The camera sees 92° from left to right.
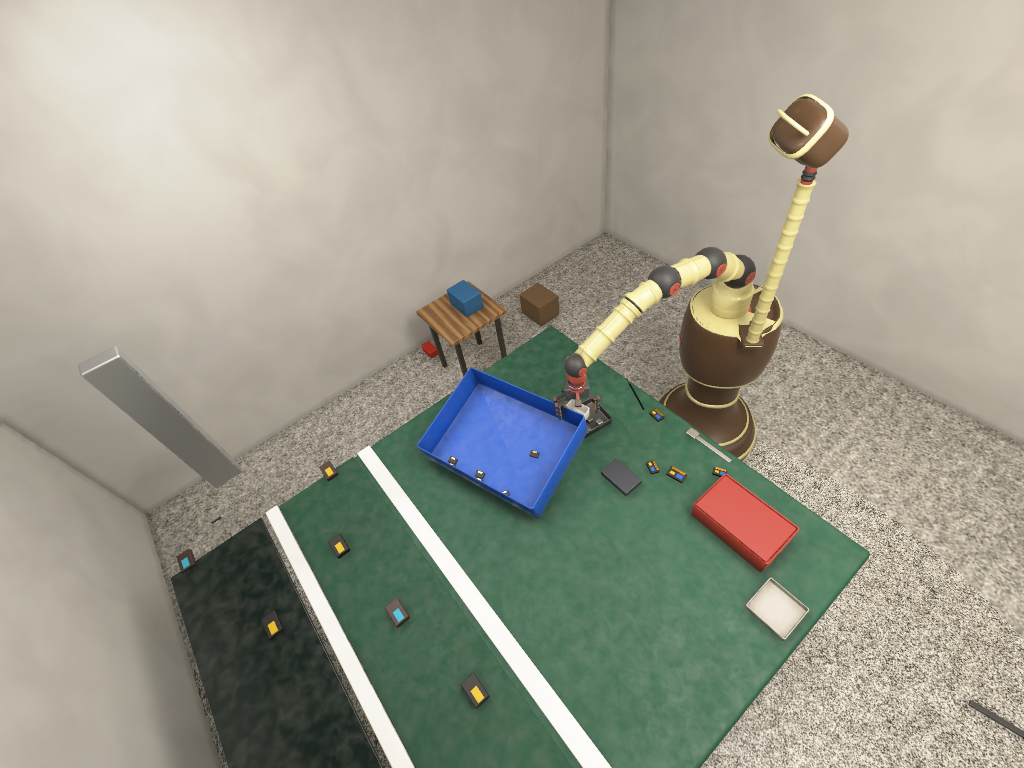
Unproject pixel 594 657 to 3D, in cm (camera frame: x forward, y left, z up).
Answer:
(149.9, -25.1, -83.3)

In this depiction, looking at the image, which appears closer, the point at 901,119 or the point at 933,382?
the point at 901,119

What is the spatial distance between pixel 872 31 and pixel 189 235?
3.117 meters

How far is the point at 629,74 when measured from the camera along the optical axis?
3.135 meters

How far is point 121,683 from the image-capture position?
182.7 centimetres

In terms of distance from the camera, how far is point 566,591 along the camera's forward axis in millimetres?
1632

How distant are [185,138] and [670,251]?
303.3 centimetres

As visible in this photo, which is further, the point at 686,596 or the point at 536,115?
the point at 536,115

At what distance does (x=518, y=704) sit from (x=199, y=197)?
2381 millimetres

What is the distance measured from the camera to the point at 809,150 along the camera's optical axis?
128.0 cm

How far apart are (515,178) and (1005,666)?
3.393 metres

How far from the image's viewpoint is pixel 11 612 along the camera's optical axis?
62.22 inches

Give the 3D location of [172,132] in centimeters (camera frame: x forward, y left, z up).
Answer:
(200.6, 138.4, 102.5)

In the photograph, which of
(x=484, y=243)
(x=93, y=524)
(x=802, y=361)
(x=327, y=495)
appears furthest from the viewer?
(x=484, y=243)

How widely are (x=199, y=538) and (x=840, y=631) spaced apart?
3.208 meters

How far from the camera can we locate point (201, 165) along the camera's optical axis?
6.985 feet

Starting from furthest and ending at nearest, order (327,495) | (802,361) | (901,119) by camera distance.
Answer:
(802,361), (901,119), (327,495)

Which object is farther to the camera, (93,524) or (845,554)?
(93,524)

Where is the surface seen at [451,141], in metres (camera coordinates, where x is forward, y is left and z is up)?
(2.812, 0.346, 1.385)

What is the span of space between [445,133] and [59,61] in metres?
1.620

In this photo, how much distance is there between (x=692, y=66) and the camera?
9.139ft

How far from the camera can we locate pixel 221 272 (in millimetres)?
2419

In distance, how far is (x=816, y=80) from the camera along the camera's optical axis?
2.350m
